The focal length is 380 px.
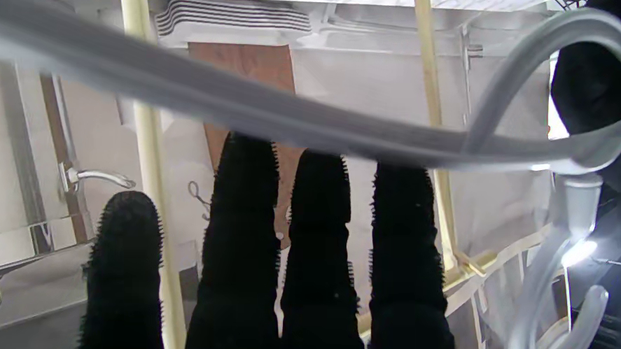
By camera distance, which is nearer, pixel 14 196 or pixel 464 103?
pixel 14 196

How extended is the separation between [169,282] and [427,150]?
0.21 m

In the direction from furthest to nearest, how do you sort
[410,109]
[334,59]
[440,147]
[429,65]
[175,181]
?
[410,109]
[334,59]
[175,181]
[429,65]
[440,147]

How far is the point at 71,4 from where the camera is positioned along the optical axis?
0.43 m

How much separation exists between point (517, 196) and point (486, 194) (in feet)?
0.53

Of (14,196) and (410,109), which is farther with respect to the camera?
(410,109)

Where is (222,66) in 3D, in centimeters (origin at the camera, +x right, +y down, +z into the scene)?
(-12.3, -15.0, 52.8)

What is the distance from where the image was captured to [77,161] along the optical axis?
1.412 ft

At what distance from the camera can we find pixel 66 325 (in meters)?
0.41

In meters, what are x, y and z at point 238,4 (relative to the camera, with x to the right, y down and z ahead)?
(-0.102, -0.240, 0.530)

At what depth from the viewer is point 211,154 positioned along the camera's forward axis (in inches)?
20.38

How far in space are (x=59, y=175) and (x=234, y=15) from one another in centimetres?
30.3

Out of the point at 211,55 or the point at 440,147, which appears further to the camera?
the point at 211,55

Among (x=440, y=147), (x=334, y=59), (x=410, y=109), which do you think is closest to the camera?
(x=440, y=147)

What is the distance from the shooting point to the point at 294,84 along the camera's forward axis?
0.60 m

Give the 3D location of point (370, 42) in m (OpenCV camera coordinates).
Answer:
(0.114, -0.250, 0.709)

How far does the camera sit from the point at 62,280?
0.41 meters

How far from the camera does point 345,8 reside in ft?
2.13

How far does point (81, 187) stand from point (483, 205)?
0.83 m

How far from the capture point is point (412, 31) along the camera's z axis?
782 mm

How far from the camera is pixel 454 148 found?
8.8 centimetres

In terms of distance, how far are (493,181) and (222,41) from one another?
0.75 m

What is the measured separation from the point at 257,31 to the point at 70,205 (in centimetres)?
33.6
